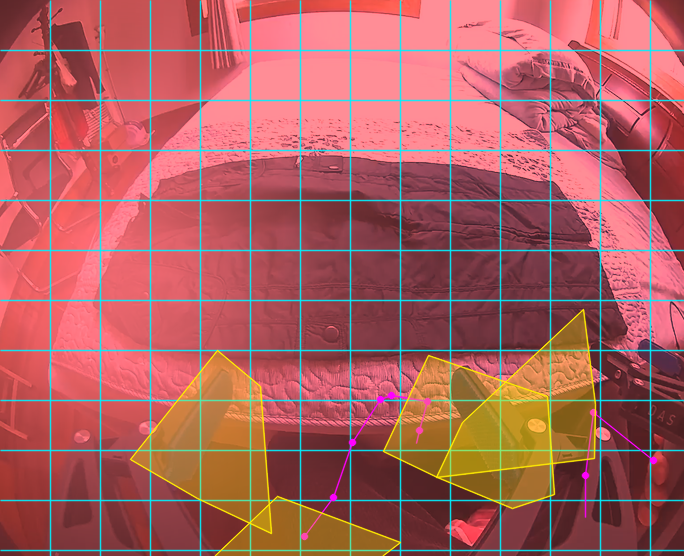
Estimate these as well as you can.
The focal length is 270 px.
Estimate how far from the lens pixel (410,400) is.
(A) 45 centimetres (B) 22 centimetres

B

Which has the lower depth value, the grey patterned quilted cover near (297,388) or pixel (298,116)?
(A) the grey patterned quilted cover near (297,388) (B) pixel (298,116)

A

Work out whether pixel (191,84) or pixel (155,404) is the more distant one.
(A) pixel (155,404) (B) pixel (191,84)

B

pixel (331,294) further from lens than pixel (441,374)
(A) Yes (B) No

A

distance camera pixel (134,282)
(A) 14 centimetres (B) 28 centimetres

B

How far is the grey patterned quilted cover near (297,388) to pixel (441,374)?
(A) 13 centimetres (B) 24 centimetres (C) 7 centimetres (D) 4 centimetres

A

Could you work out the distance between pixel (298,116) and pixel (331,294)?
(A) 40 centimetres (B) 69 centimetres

B

